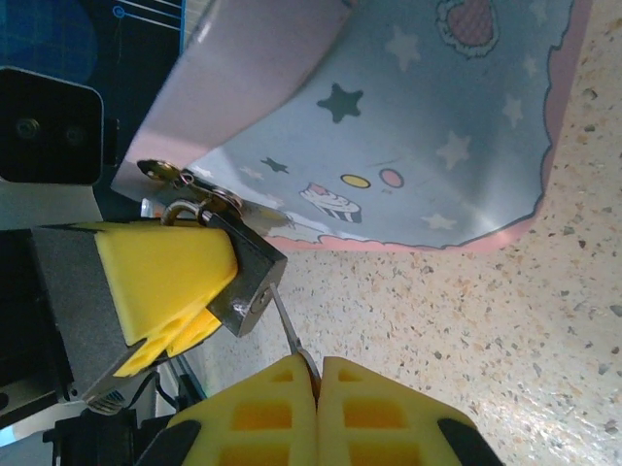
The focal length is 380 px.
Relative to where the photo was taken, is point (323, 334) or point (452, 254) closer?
point (452, 254)

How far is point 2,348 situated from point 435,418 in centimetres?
14.0

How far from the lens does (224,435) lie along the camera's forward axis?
60 mm

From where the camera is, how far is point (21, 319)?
133mm

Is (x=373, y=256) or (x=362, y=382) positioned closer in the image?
(x=362, y=382)

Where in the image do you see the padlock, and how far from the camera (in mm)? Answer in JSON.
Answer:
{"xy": [245, 275], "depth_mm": 120}

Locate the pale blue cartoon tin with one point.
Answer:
(418, 126)

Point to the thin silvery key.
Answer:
(287, 325)

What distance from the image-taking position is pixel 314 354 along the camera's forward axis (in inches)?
9.74

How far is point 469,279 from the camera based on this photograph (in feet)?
0.492

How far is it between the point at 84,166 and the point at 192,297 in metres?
0.097

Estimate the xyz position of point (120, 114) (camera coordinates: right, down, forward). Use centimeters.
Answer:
(-32.5, -20.8, 63.8)

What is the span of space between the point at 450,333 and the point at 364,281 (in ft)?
0.191

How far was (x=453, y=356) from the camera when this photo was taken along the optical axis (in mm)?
156

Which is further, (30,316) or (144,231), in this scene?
(30,316)

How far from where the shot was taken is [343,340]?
221 mm

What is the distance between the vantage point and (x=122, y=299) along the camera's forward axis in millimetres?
108

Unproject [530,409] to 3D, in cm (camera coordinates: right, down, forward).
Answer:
(7.4, 5.9, 12.8)

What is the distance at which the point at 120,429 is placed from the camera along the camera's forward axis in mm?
394

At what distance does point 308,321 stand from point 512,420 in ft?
0.465
